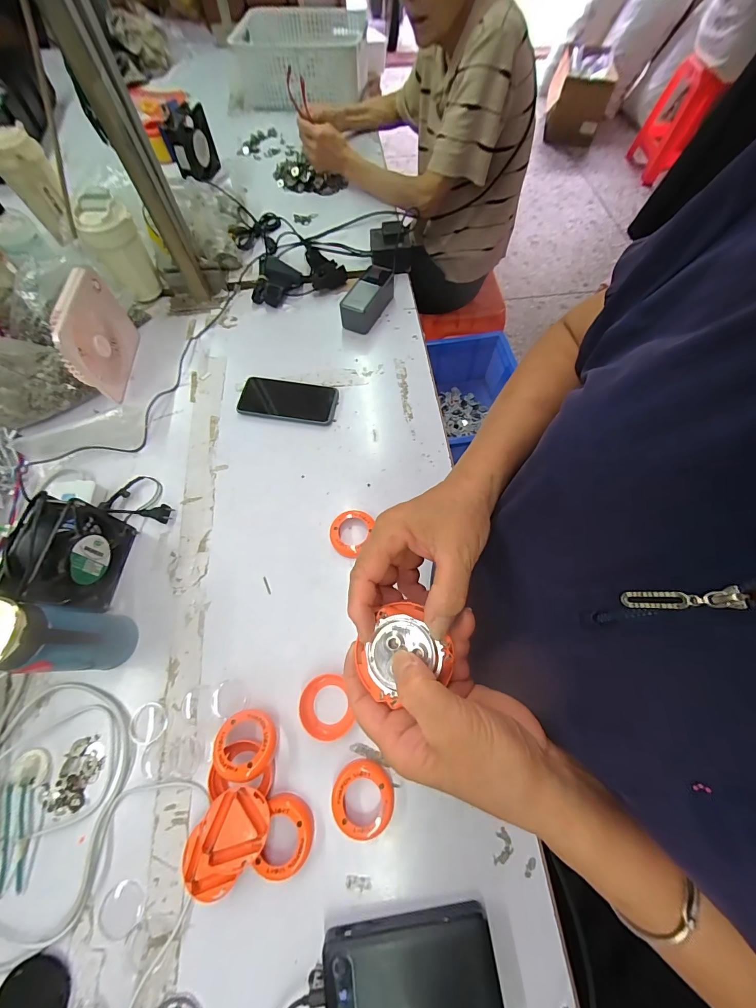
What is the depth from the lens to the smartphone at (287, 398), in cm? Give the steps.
Edge pixels: (240, 394), (336, 407)
Actual size across the view ≈ 16.3 cm
Size in the image = √((336 - 240)² + (407 - 394)²) = 97 px
Focal length ≈ 360 px
Depth = focal length · actual size / size in the image = 360 · 16.3 / 97 = 60.5 cm
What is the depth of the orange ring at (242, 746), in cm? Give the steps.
Edge pixels: (244, 709), (244, 783)
Actual size across the view ≈ 8.2 cm
Size in the image = 783 - 709 = 74 px
Depth = focal length · actual size / size in the image = 360 · 8.2 / 74 = 39.9 cm
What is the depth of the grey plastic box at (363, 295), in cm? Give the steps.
Edge pixels: (391, 269), (345, 330)
Actual size across the view ≈ 14.2 cm
Size in the image = √((391 - 345)² + (330 - 269)²) = 76 px
Depth = focal length · actual size / size in the image = 360 · 14.2 / 76 = 67.3 cm
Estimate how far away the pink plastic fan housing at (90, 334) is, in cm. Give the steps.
Edge pixels: (74, 268), (121, 403)
Actual size across the view ≈ 23.3 cm
Size in the image = √((121 - 74)² + (403 - 268)²) = 143 px
Depth = focal length · actual size / size in the image = 360 · 23.3 / 143 = 58.7 cm
